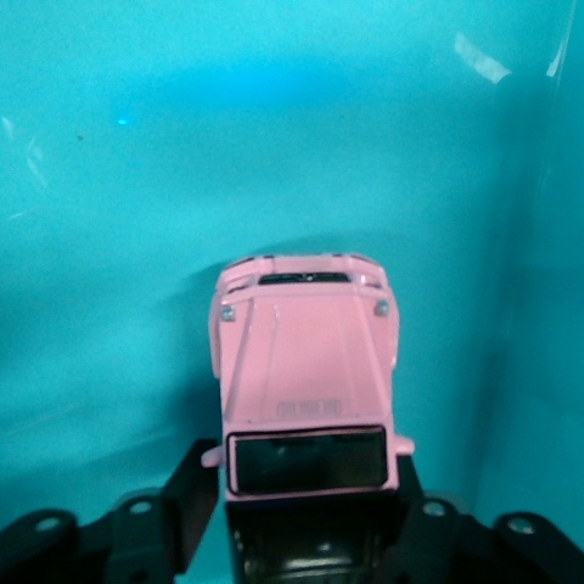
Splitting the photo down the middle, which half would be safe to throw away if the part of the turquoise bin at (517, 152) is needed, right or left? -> left
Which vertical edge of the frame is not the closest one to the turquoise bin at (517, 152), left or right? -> left
